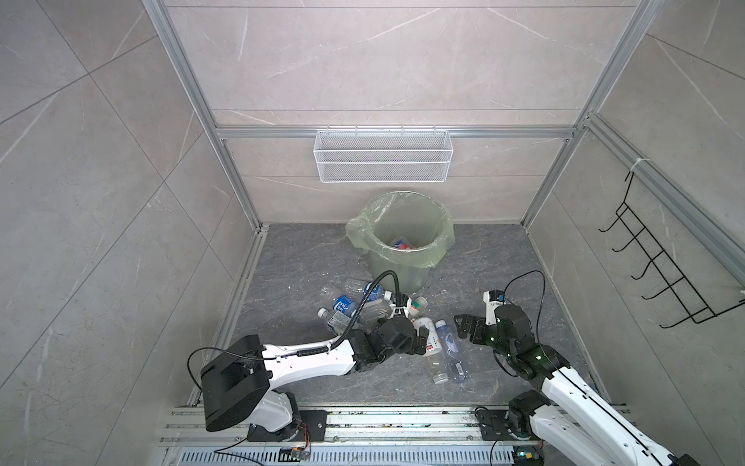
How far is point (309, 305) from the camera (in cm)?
98.4
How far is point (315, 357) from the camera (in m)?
0.51
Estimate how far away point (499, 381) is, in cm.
82.8
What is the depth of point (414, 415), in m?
0.78
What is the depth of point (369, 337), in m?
0.63
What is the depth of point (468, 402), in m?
0.80
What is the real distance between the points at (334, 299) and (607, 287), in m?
0.83
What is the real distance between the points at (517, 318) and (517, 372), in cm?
11.3
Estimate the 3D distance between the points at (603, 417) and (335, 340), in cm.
48.0
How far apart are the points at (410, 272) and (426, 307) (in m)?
0.15
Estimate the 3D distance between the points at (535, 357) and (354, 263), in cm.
68.6
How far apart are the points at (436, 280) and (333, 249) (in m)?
0.42
